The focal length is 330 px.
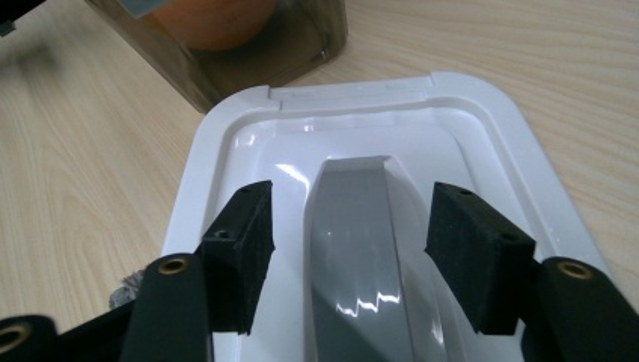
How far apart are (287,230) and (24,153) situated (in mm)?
291

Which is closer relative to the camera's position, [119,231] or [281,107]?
[281,107]

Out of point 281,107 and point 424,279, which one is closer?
point 424,279

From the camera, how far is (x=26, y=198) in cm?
25.6

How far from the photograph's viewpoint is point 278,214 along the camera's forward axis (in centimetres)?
15.5

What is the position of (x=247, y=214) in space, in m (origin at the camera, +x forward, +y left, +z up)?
(0.080, 0.017, -0.008)

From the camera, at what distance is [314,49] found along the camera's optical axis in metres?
0.224

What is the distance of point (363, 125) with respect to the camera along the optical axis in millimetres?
184

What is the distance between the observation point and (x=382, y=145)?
178 mm

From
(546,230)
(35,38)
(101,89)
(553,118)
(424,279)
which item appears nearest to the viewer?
(424,279)

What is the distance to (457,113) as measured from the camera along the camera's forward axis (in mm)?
186

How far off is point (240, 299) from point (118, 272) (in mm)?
162

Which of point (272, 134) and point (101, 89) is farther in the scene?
point (101, 89)

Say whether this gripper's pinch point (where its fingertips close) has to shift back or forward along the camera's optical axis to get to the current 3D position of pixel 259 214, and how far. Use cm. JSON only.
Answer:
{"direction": "back", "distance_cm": 2.7}

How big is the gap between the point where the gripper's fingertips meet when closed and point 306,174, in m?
0.055

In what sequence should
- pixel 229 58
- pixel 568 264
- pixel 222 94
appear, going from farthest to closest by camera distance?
1. pixel 222 94
2. pixel 229 58
3. pixel 568 264

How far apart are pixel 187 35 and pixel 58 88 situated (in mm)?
262

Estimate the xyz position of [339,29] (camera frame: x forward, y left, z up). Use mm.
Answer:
(225, -14, 104)

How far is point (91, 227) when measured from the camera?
0.219m

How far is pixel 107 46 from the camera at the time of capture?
1.189 feet

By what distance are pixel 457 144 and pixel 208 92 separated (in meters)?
0.157

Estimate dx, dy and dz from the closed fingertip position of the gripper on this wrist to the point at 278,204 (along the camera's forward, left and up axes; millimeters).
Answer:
(46, 29, -5)

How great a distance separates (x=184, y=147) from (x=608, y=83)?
0.258 metres

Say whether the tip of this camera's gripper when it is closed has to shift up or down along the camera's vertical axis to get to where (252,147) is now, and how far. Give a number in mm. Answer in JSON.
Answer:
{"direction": "up", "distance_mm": 25}

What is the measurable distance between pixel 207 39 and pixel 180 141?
0.279 ft

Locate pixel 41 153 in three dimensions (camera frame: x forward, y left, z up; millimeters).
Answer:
(285, 244, 24)

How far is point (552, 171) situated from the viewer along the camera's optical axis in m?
0.152
